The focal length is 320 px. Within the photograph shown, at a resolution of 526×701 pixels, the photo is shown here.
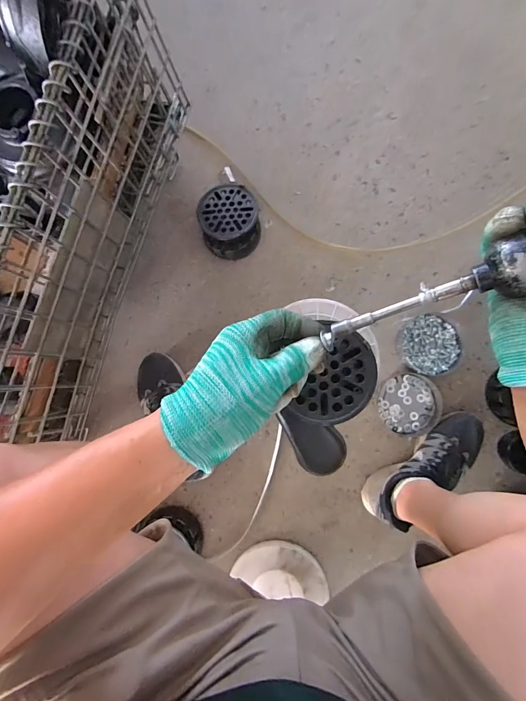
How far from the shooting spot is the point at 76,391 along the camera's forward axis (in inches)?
22.19

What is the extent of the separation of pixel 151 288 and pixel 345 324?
59.9 centimetres

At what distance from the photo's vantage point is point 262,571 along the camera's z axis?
670 millimetres

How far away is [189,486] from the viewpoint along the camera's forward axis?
0.72m

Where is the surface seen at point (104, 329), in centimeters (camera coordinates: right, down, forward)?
(-28.6, -3.9, 57.8)

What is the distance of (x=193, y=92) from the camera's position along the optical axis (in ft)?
2.46

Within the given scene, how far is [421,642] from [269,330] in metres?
0.34

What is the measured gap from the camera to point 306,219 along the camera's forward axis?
0.74 m

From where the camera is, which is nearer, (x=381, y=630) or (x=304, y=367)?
(x=304, y=367)

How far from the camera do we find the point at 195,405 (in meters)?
0.22

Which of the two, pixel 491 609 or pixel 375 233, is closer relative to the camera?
pixel 491 609

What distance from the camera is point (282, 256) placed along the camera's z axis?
73.8 centimetres

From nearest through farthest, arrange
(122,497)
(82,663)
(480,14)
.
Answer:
(122,497) → (82,663) → (480,14)

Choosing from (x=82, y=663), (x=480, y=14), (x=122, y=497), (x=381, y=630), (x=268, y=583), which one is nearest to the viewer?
(x=122, y=497)

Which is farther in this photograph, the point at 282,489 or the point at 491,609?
the point at 282,489

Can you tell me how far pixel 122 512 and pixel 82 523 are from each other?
25 millimetres

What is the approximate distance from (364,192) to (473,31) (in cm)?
42.2

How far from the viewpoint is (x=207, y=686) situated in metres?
0.29

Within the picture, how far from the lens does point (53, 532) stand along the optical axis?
207 millimetres

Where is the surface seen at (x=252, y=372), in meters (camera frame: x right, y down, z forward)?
(-0.007, 0.015, 0.228)

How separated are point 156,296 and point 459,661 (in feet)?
2.44

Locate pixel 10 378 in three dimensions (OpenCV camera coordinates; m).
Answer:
(-0.342, 0.037, 0.434)

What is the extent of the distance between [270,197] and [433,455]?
652mm
